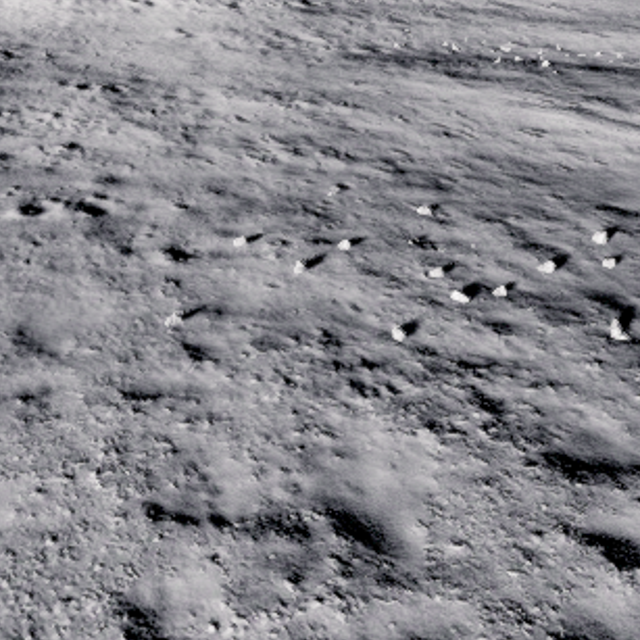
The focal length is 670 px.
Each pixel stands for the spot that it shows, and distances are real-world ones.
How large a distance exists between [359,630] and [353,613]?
6.6 inches

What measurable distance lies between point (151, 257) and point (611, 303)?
7756 millimetres

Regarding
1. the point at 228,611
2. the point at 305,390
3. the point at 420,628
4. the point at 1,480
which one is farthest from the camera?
the point at 305,390

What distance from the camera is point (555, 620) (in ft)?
17.0

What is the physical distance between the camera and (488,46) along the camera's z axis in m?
33.0

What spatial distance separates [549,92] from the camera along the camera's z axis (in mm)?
23349

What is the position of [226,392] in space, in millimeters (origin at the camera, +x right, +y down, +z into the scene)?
(-1073, 894, 8479)

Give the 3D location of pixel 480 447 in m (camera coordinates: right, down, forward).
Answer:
(1.78, 1.40, 7.13)

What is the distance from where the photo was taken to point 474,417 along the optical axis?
7.58 m

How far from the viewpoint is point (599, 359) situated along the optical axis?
839 cm

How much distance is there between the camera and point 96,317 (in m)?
10.4

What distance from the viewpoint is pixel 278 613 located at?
563 centimetres

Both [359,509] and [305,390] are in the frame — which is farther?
[305,390]

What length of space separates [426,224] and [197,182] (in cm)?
553

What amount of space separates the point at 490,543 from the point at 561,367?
3160 millimetres

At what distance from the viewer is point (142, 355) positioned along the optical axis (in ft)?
30.9

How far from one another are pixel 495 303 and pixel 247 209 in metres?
6.06

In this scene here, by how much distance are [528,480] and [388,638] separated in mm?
2258

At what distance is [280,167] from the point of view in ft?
53.3

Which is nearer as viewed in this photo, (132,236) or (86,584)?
(86,584)

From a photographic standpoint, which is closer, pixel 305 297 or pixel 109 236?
pixel 305 297

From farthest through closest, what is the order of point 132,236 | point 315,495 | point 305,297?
point 132,236
point 305,297
point 315,495

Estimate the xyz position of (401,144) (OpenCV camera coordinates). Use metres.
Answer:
(2.24, -4.65, 17.70)
